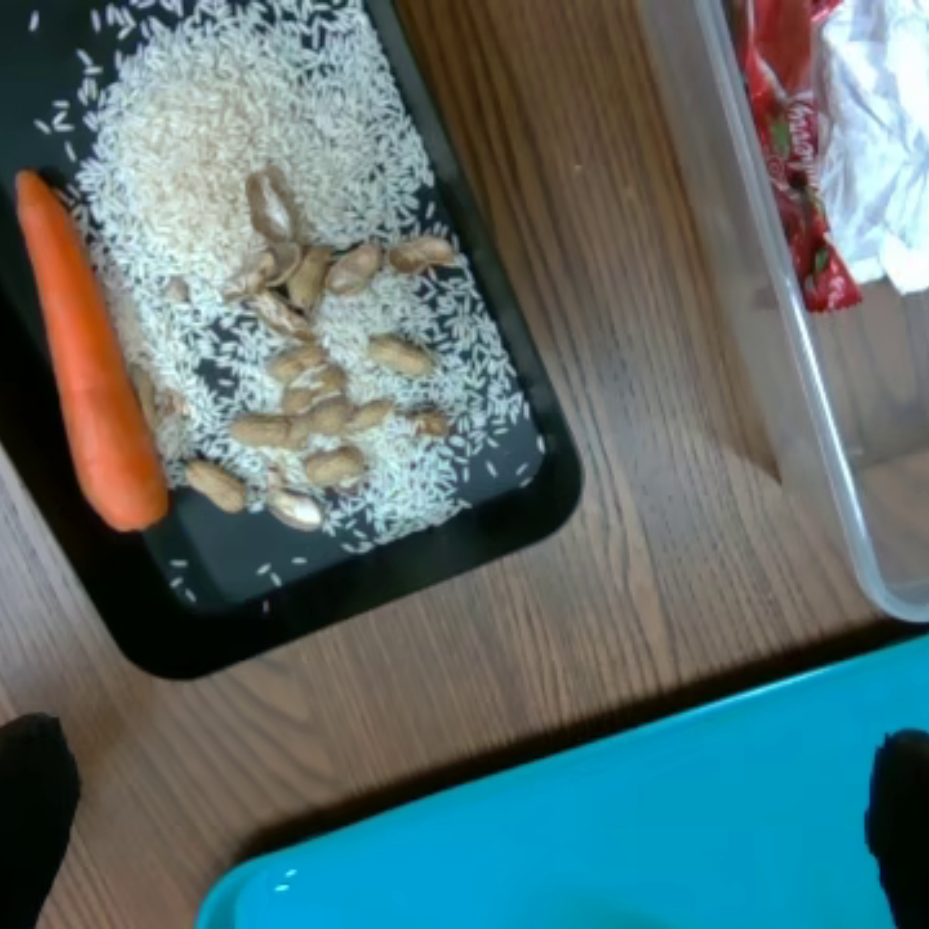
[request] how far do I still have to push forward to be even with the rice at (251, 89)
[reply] About 0.255 meters.
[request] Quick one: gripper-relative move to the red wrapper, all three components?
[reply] Right by 0.102 meters, up by 0.048 meters, forward by 0.220 meters.
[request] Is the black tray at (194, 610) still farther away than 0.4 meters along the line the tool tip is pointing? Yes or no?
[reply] No.
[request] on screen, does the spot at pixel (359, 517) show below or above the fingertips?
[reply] Above.
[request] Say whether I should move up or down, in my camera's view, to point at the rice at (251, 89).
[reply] Up.
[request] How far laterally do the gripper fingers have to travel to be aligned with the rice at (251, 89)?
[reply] Left by 0.080 meters.
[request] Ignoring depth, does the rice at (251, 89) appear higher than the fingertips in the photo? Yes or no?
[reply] Yes.
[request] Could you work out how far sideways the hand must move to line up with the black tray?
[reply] Left by 0.118 meters.
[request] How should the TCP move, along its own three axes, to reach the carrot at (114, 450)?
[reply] Left by 0.133 meters, down by 0.058 meters, forward by 0.209 meters.
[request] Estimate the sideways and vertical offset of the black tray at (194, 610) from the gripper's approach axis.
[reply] Left by 0.118 meters, down by 0.137 meters.
